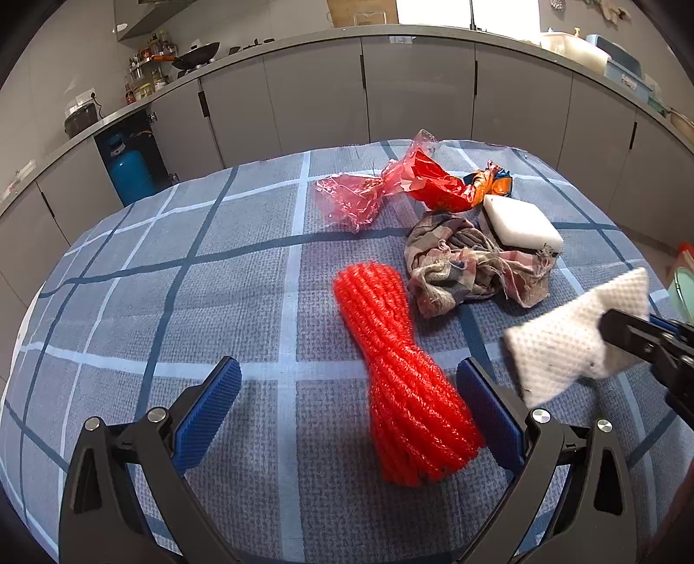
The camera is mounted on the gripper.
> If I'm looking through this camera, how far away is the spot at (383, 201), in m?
0.229 meters
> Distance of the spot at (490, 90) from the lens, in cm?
70.5 centimeters
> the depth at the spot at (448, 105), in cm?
81.4 centimeters
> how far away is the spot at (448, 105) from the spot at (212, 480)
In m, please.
1.164 meters
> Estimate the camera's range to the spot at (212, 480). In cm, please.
9.4 centimeters
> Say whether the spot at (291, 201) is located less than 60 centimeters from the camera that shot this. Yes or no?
yes
